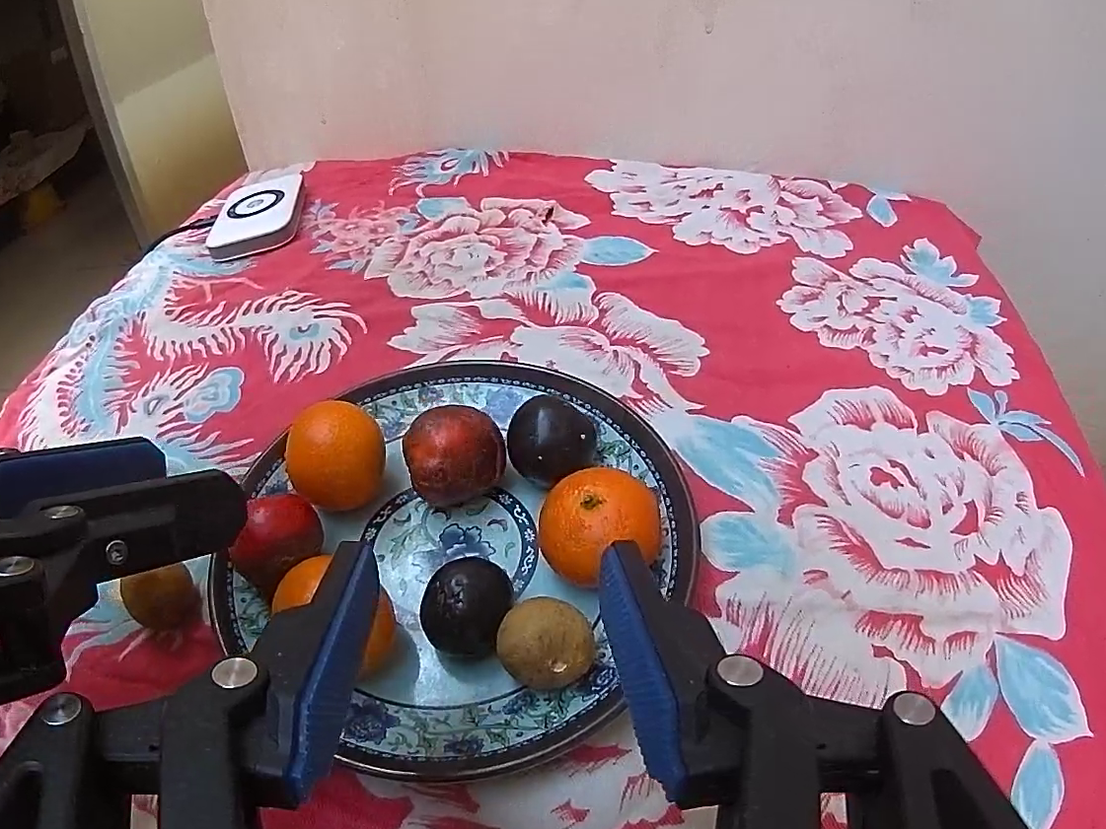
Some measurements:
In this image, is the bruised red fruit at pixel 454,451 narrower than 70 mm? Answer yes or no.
Yes
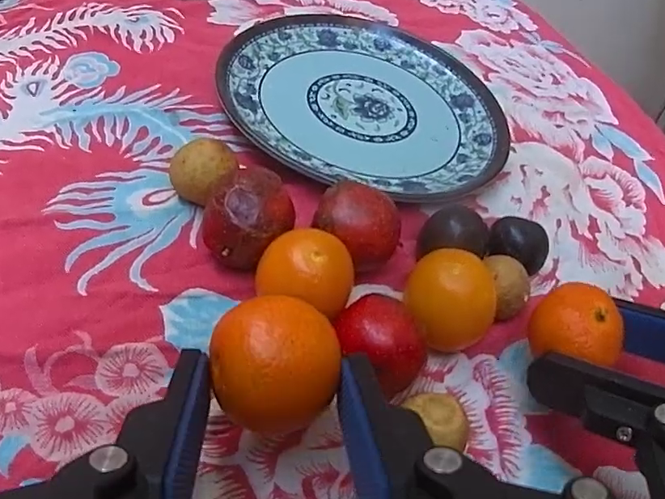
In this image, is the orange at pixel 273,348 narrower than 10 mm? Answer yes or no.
No
